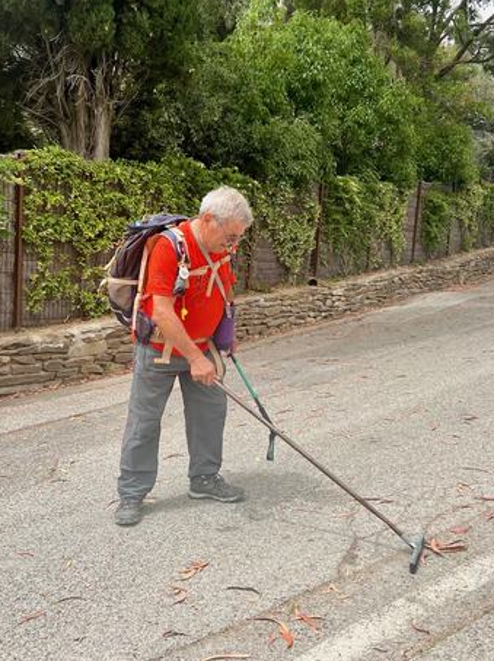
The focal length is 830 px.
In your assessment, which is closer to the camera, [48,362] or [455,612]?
[455,612]

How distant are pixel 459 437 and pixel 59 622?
3.56 meters

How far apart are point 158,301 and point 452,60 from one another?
2129cm

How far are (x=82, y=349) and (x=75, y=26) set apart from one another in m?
3.47

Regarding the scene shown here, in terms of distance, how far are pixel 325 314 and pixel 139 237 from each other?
29.4 ft

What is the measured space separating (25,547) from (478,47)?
22084 millimetres

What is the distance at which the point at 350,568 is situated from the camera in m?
3.98

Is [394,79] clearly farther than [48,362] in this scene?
Yes

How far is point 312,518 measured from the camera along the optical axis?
182 inches

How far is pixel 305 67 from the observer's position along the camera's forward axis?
13.4 m

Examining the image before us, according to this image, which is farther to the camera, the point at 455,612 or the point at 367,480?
the point at 367,480

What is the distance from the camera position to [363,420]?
678 cm

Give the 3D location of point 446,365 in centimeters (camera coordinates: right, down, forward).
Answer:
(220, 39, 907)

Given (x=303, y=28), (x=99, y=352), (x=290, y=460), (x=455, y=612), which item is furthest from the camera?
(x=303, y=28)

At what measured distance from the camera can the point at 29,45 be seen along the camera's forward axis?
376 inches

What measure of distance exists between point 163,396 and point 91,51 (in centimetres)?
599

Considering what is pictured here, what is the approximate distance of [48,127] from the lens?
10495 millimetres

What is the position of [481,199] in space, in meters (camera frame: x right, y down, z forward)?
(5.64, -3.15, 19.80)

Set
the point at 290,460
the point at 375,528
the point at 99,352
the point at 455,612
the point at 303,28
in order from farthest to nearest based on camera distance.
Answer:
the point at 303,28
the point at 99,352
the point at 290,460
the point at 375,528
the point at 455,612

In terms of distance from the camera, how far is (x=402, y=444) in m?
6.04

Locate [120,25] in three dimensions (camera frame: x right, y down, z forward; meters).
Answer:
(-1.44, -3.45, 9.45)

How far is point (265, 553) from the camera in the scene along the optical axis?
13.7ft

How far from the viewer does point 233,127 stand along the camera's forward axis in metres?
11.5
